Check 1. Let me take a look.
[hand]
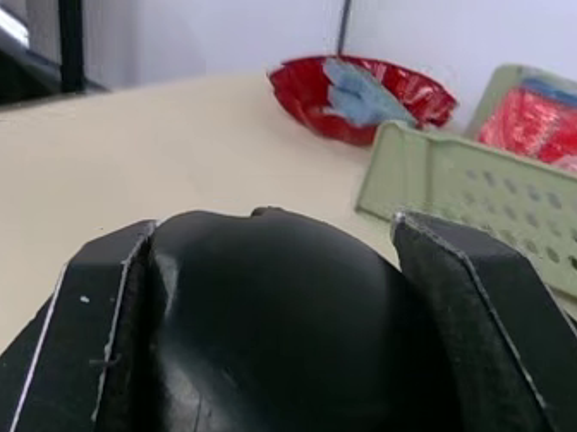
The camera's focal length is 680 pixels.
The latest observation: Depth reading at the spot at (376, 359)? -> Roughly 0.074 meters.
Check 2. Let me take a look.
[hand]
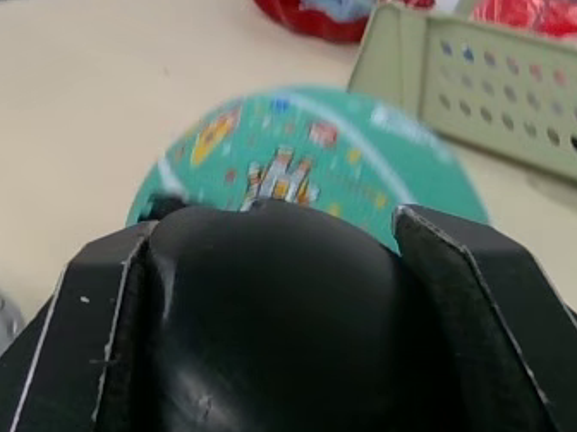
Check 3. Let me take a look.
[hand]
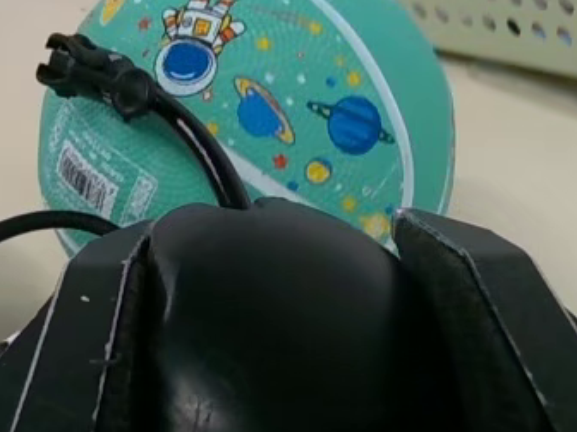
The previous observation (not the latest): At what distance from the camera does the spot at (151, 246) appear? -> Roughly 0.081 meters.
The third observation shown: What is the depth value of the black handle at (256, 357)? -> Roughly 0.070 meters.
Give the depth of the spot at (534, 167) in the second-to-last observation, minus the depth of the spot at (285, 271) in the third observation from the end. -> 0.514 meters.
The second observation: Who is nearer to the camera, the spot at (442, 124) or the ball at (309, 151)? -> The ball at (309, 151).
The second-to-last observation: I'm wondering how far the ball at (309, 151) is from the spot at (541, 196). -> Roughly 0.349 meters.
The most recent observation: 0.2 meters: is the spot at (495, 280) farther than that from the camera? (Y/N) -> N.
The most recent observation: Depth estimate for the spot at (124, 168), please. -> Roughly 0.227 meters.
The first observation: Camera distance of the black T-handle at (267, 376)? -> Roughly 0.070 meters.
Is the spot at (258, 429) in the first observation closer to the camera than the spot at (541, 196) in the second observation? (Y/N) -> Y.
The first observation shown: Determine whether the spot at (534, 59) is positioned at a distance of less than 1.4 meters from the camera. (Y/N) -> Y.
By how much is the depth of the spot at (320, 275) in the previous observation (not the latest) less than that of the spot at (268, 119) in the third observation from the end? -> 0.770 meters.
